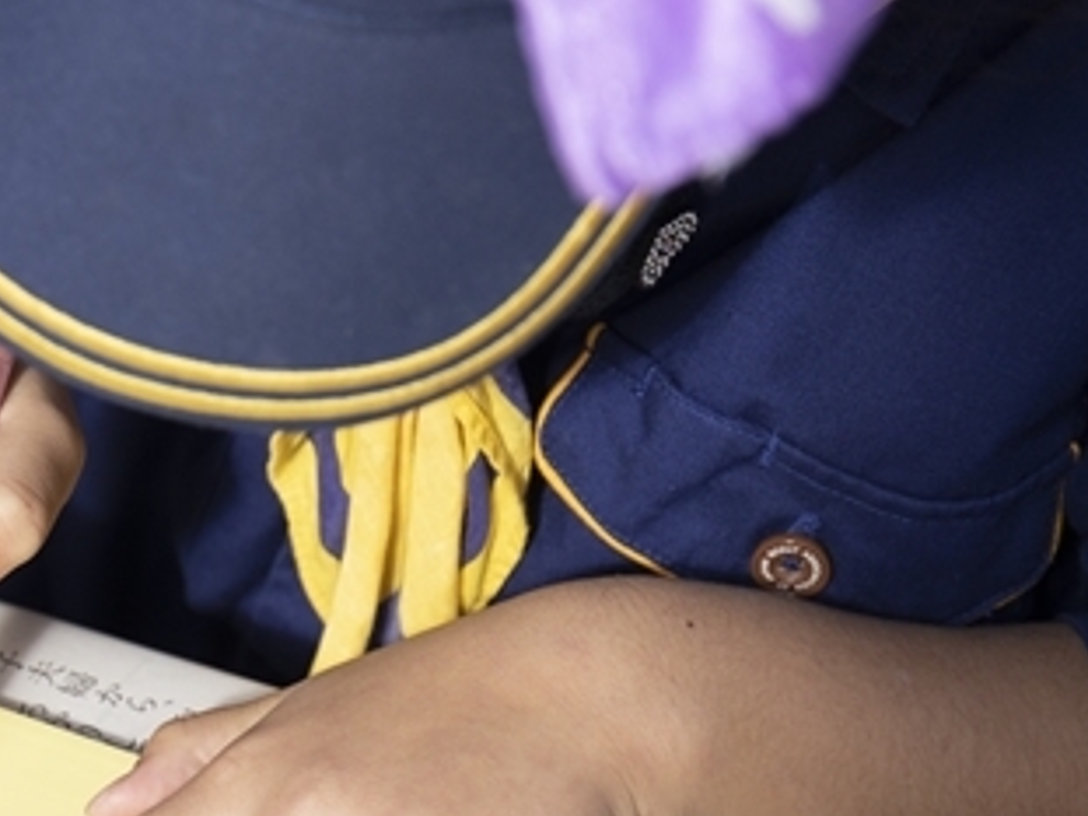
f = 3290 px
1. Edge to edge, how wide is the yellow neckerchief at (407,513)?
6.5 centimetres.
